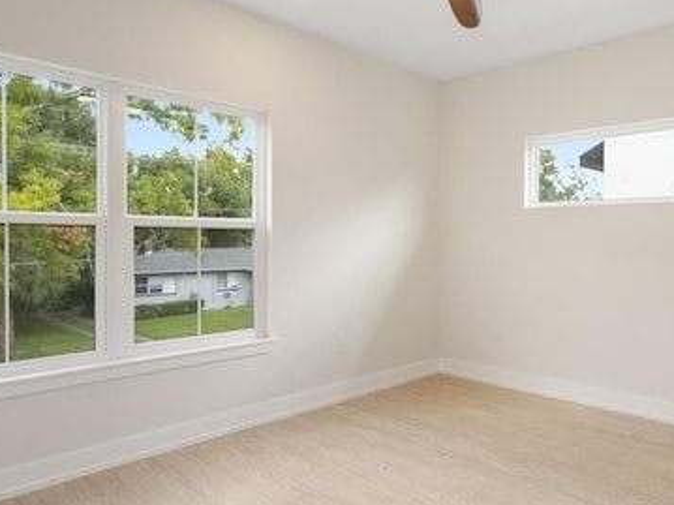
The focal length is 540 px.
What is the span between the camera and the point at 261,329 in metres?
3.95

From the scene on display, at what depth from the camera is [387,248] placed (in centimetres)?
464

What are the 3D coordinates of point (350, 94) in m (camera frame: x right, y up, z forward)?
(0.12, 1.27, 4.29)

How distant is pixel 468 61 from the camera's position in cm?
434

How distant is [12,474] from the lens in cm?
299

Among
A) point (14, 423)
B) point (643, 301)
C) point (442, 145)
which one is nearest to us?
point (14, 423)

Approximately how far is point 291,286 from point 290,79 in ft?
4.86

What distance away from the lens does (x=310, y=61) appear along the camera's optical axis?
401cm

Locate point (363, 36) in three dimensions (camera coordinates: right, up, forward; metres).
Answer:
(0.21, 1.62, 3.96)

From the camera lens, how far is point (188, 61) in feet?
11.3

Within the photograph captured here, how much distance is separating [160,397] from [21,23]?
2.12 m

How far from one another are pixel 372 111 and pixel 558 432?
2783mm

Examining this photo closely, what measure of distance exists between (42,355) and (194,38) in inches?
77.6

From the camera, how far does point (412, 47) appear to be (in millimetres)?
4113

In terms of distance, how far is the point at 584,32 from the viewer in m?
3.56

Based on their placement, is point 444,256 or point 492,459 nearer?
point 492,459

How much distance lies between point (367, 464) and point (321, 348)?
1212mm

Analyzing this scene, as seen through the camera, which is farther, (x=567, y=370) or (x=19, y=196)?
(x=567, y=370)

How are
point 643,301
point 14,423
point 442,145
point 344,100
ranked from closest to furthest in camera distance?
point 14,423 → point 643,301 → point 344,100 → point 442,145

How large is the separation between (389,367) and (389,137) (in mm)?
1955

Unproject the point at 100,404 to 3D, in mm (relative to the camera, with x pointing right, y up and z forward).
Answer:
(-1223, -789, 3241)

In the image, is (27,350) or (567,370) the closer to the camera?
(27,350)

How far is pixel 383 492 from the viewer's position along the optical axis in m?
2.80
